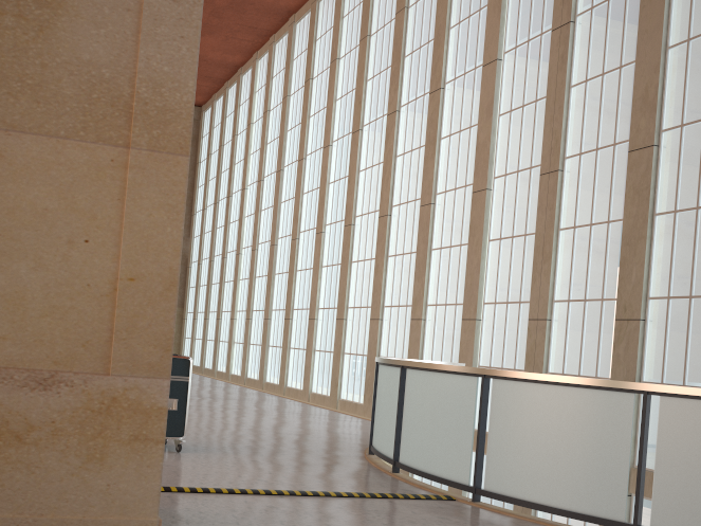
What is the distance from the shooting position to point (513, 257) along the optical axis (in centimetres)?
2396

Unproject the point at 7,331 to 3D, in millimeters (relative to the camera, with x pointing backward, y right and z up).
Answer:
(-8057, -2997, -599)

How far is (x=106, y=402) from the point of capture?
8.29m

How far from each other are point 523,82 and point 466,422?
46.4 feet

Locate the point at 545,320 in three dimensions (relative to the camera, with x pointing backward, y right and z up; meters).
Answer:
(-22.00, 4.54, -1.34)

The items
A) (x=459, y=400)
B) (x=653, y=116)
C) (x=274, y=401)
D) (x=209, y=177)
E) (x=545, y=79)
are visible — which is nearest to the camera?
(x=459, y=400)

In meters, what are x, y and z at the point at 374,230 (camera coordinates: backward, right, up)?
(-32.81, 0.84, 1.13)

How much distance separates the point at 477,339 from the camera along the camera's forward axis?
82.2ft

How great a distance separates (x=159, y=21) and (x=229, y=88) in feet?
161

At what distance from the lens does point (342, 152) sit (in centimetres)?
3678

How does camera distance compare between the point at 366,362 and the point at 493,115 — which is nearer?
the point at 493,115

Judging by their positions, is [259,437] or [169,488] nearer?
[169,488]

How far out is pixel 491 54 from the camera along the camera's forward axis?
26.1 m

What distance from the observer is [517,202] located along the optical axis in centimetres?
2410

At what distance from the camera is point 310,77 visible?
41.3 meters

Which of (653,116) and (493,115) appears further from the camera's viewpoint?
(493,115)

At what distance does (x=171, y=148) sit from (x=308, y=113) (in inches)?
1298

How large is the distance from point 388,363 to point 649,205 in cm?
717

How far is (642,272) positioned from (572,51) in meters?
6.28

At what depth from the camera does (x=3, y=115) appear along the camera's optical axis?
8160 millimetres

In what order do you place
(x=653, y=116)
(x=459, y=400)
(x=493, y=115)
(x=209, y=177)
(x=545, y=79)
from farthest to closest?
(x=209, y=177)
(x=493, y=115)
(x=545, y=79)
(x=653, y=116)
(x=459, y=400)

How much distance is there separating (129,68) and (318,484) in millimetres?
6427

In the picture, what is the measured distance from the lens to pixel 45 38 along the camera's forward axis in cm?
833
